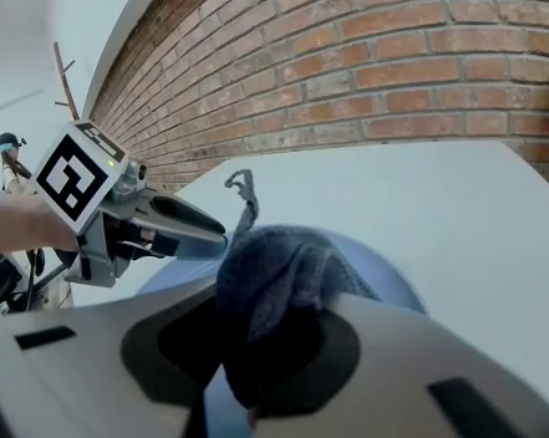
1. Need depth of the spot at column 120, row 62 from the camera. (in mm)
588 mm.
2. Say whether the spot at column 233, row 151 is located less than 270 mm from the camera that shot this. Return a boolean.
False
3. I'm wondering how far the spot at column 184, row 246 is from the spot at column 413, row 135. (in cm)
50.3 cm.
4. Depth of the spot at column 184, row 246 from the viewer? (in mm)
172 mm.
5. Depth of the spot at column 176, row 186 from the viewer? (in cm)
100.9 cm.
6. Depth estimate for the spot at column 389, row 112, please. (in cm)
36.0 cm.
